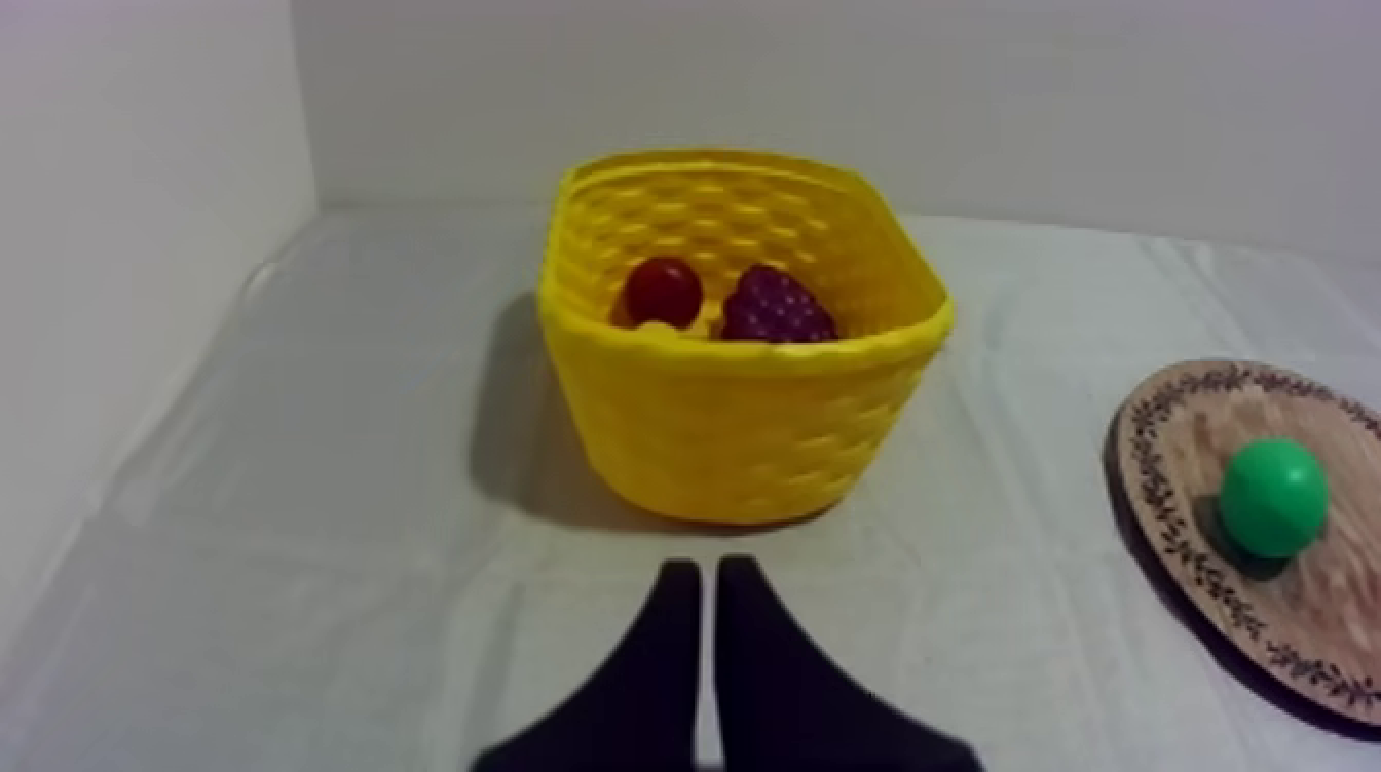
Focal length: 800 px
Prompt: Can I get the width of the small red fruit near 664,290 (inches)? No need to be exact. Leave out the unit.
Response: 2

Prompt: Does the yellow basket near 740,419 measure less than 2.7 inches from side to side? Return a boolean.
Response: False

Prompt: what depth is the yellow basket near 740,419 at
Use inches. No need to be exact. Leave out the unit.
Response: 13

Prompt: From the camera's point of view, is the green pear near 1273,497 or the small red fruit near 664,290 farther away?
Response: small red fruit

